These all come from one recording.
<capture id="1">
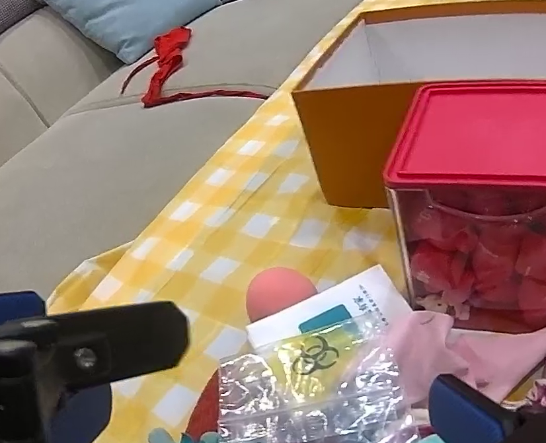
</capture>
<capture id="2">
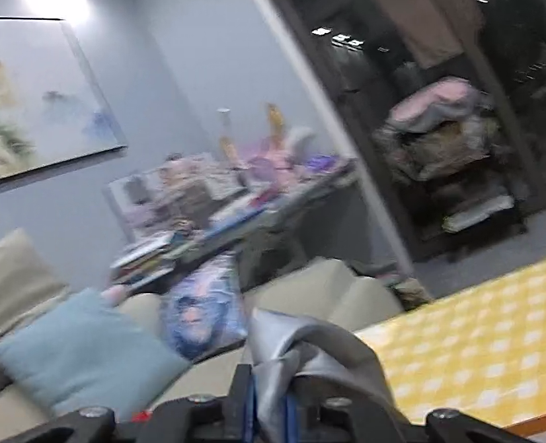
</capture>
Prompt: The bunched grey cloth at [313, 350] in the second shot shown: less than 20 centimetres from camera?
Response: yes

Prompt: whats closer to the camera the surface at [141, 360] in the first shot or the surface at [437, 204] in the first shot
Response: the surface at [141, 360] in the first shot

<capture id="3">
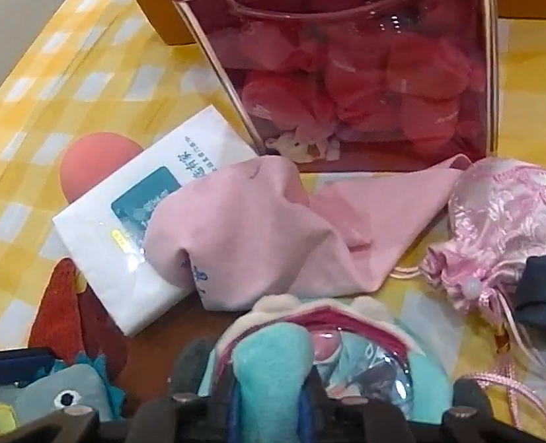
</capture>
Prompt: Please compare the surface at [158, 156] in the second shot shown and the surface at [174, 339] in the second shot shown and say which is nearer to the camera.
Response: the surface at [174, 339] in the second shot shown

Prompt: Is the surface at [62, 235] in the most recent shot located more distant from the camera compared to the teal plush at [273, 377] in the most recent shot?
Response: yes

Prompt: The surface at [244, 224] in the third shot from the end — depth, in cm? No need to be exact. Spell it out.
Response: forty-seven centimetres

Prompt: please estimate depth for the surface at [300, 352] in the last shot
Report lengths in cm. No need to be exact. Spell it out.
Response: twelve centimetres

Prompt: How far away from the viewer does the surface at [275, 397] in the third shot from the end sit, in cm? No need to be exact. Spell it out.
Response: twenty-five centimetres

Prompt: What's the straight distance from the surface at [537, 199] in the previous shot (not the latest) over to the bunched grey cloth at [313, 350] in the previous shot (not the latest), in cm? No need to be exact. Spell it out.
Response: two hundred sixty-five centimetres

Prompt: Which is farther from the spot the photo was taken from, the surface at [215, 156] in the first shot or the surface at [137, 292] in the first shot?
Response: the surface at [215, 156] in the first shot

